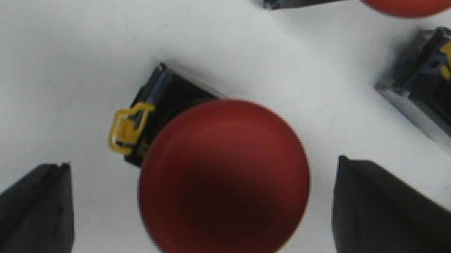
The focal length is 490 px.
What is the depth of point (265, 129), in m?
0.11
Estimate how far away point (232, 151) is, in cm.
10.6
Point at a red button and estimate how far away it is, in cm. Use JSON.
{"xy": [223, 185], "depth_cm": 10.6}
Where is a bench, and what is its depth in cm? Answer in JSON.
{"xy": [31, 12], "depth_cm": 16.9}
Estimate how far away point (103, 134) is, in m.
0.18
